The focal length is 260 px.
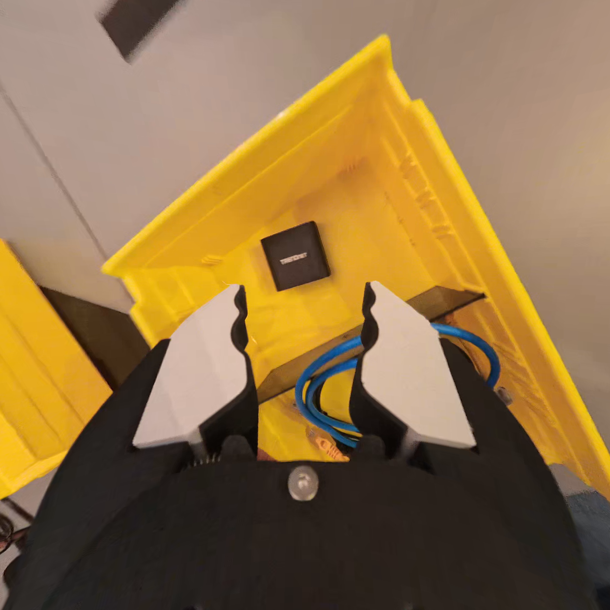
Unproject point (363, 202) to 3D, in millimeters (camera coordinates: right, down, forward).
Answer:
(52, -91, 228)

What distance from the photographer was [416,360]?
8.0 cm

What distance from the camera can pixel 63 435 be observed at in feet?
0.886

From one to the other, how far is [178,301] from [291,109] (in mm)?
160

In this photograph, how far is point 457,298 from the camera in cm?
17.0

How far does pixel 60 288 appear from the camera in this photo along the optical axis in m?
0.330

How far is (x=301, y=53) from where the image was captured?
219mm

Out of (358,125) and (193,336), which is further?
(358,125)

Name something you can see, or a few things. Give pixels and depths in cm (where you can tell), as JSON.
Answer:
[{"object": "grey table", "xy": [132, 132], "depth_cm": 26.2}, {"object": "small black switch", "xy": [295, 256], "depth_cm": 22.8}, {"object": "yellow bin", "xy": [429, 204], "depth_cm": 16.1}, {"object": "clear plug", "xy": [505, 394]}, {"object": "orange plug", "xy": [330, 447], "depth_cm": 25.3}, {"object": "dark divider", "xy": [439, 300]}]

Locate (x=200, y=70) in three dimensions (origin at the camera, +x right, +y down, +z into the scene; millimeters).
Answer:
(-97, -218, 238)

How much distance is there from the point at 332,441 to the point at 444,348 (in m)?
0.211

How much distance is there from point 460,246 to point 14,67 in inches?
18.78

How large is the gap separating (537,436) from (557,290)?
0.119 m

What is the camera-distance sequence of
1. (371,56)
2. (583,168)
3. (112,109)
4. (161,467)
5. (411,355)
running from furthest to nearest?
(112,109), (583,168), (371,56), (411,355), (161,467)

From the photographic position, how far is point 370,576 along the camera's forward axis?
39 millimetres

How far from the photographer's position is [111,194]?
11.06 inches

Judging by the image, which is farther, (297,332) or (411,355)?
(297,332)

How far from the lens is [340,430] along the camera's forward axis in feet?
0.796
